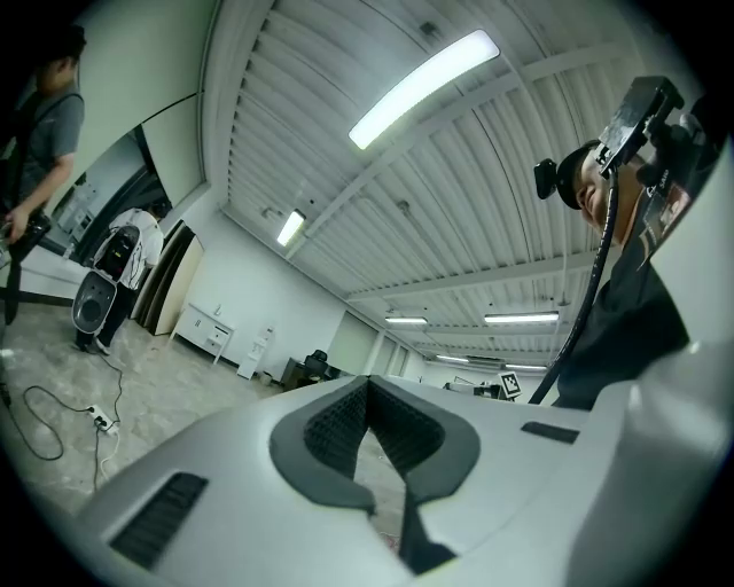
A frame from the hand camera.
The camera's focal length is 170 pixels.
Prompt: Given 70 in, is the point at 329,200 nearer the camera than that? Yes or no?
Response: no

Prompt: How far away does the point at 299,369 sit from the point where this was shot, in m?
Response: 3.372 m

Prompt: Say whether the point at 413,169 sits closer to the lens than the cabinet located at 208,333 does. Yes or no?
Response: yes

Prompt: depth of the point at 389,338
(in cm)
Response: 619.1 cm

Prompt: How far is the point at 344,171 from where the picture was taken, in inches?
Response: 69.8 in

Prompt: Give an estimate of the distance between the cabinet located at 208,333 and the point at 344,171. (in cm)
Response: 360.5 cm

